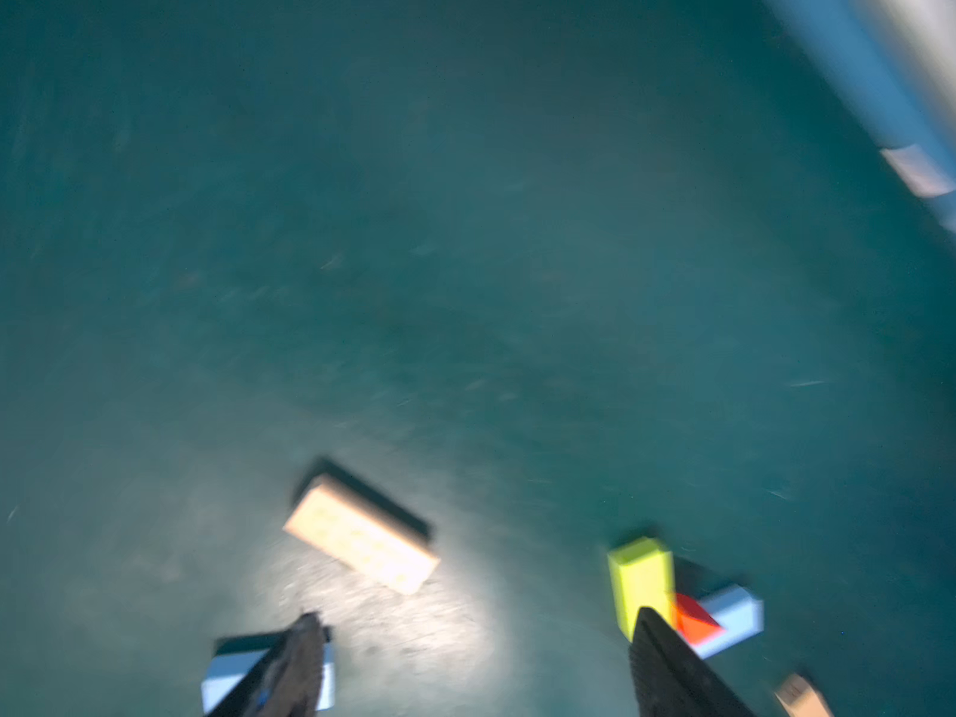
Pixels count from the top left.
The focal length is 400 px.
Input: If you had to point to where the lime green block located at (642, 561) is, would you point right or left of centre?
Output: right
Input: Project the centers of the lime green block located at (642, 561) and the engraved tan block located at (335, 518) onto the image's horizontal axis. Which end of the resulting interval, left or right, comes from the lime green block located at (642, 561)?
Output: right
